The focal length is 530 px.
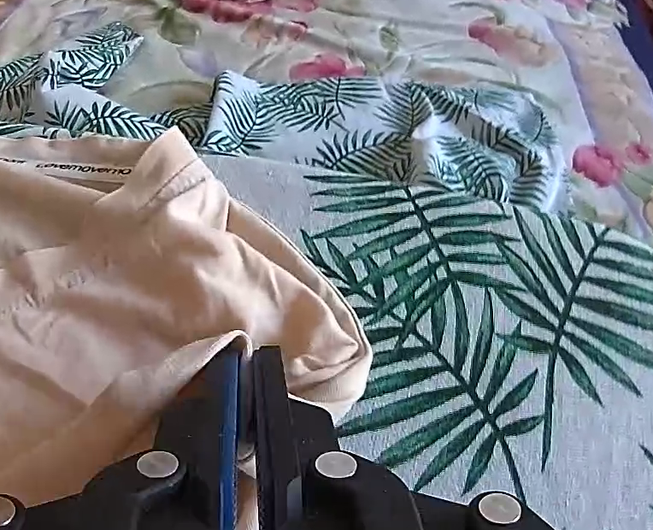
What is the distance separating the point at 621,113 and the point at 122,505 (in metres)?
0.788

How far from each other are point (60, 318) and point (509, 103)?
59.6cm

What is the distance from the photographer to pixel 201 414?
88 mm

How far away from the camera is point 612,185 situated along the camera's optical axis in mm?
559

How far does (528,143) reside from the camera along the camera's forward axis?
1.805 ft

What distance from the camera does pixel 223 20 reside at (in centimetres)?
69.4

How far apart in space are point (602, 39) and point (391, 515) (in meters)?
0.972

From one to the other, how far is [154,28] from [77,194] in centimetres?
62.7

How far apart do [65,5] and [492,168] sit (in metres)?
0.724

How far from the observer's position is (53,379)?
0.426 ft

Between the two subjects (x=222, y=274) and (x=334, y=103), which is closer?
(x=222, y=274)

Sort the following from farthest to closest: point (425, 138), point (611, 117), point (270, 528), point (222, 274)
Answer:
point (611, 117) > point (425, 138) > point (222, 274) > point (270, 528)

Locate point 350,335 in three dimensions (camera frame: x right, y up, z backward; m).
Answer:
(0.006, -0.019, -0.139)

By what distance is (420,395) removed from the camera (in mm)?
172

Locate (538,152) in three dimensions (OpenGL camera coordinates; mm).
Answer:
(237, 118, -541)

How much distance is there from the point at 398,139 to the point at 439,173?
0.100 metres

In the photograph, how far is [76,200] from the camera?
0.153m

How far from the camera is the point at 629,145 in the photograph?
2.011 feet

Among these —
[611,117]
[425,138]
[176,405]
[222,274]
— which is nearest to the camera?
[176,405]

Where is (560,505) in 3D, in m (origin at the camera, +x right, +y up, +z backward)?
(0.080, -0.080, -0.150)

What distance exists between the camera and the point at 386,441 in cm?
16.2

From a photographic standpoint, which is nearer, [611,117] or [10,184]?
[10,184]

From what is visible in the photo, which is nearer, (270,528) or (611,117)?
(270,528)
